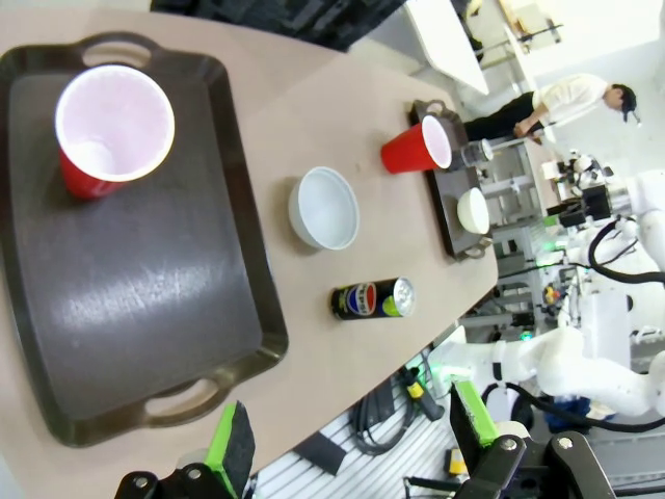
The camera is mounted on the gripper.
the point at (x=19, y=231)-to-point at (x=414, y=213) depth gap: 0.501 metres
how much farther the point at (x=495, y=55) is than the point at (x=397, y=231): 2.123 metres
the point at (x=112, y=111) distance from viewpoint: 0.276 metres
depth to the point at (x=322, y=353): 0.508 metres
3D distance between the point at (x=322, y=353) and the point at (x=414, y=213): 0.377 metres
